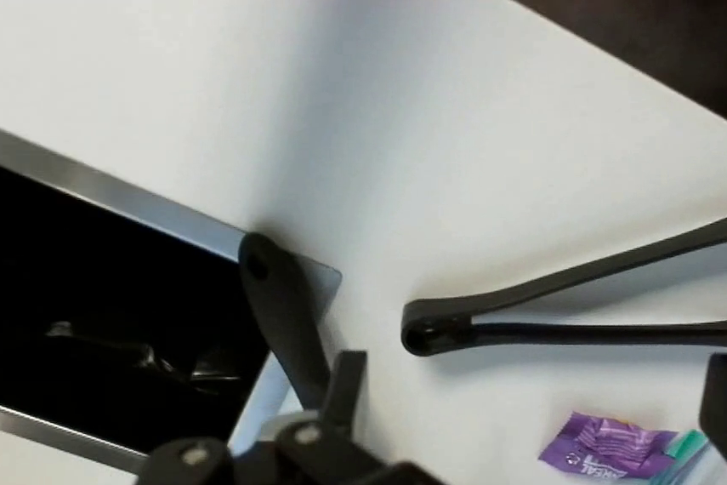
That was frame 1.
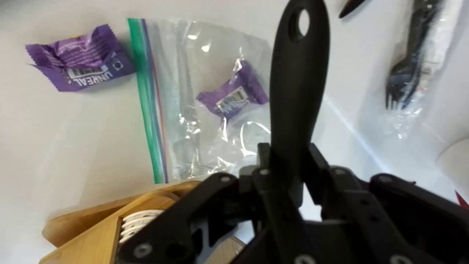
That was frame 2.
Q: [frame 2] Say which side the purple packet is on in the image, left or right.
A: left
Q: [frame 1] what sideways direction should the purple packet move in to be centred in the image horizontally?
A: left
